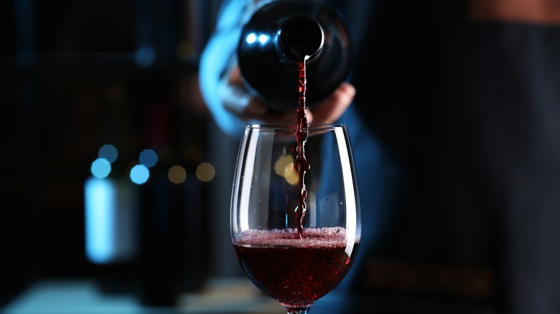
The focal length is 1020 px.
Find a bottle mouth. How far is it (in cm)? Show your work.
Location: (301, 38)
Edges: (278, 40), (324, 36)
Size in pixels = √((324 - 278)² + (40 - 36)²) = 46 px
Real size ≈ 2.9 cm
Distance from the camera = focal length · real size / size in pixels = 1020 · 2.9 / 46 = 64.3 cm
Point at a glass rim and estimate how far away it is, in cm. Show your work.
Location: (294, 126)
Edges: (245, 126), (345, 126)
Size in pixels = 345 - 245 = 100 px
Real size ≈ 6.5 cm
Distance from the camera = focal length · real size / size in pixels = 1020 · 6.5 / 100 = 66.3 cm
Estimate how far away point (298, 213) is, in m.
0.65
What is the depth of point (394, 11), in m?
0.97
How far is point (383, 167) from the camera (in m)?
0.97
